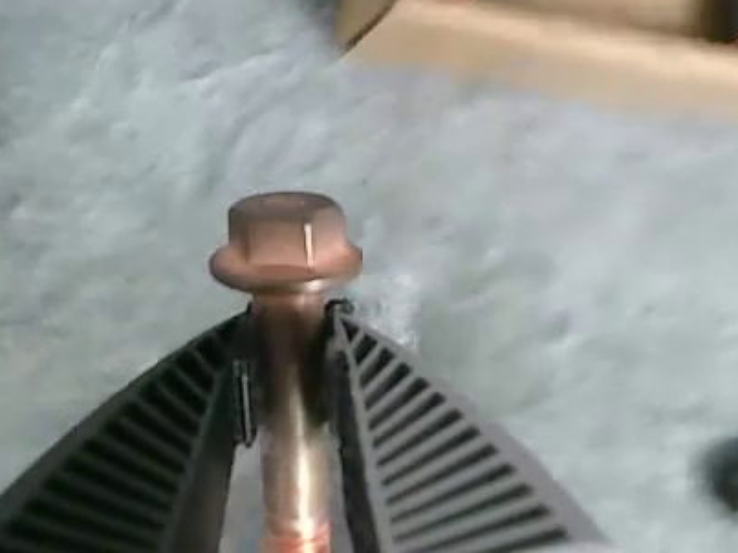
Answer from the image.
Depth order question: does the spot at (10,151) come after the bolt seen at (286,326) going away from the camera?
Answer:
Yes.
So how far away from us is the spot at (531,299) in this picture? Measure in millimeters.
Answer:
271mm.
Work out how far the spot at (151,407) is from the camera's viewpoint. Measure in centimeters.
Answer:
10.6cm.
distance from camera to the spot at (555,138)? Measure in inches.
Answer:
10.7in.
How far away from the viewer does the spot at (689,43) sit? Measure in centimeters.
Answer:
28.1cm.
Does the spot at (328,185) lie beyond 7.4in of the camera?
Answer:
Yes.
